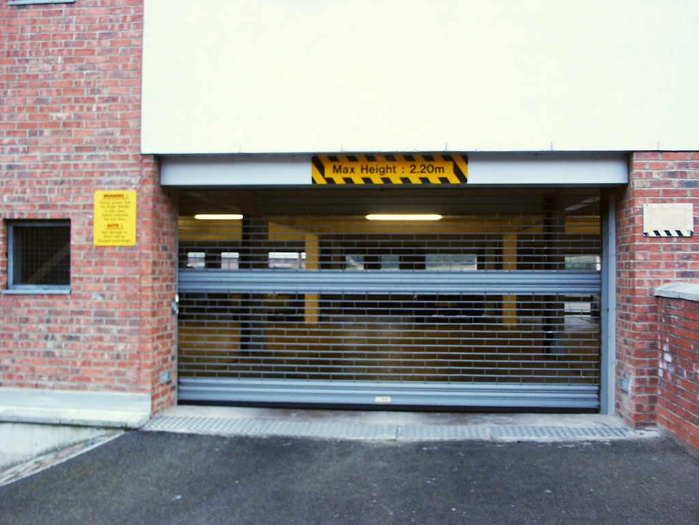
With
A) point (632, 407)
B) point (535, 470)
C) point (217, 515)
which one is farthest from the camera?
point (632, 407)

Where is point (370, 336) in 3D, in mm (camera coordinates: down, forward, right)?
(863, 5648, 243)

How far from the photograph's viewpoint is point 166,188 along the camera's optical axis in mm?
5398

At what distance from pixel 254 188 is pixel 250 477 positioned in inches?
121

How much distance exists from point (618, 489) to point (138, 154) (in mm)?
5302

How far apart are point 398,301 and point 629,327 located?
237 centimetres

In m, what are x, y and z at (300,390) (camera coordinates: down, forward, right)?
(1.48, 5.60, -0.56)

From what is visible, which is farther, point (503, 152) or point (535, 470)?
point (503, 152)

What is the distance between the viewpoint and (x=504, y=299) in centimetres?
555

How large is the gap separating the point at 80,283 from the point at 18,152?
5.21 ft

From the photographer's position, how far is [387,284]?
18.3ft

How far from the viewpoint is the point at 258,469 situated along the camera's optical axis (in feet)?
13.1

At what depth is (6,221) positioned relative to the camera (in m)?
5.37

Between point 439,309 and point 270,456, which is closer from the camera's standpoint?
point 270,456

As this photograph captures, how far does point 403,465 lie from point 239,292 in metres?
2.74

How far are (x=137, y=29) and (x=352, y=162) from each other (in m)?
2.70

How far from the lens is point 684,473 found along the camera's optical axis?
12.3 feet

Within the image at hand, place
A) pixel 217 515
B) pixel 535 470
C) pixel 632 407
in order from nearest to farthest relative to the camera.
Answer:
pixel 217 515
pixel 535 470
pixel 632 407

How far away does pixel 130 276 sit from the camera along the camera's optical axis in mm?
5148

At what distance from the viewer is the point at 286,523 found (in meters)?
3.16

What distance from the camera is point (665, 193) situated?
4742 mm

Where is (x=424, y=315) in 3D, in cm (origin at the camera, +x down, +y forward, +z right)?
(61, 558, 86)

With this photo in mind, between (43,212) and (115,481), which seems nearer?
(115,481)
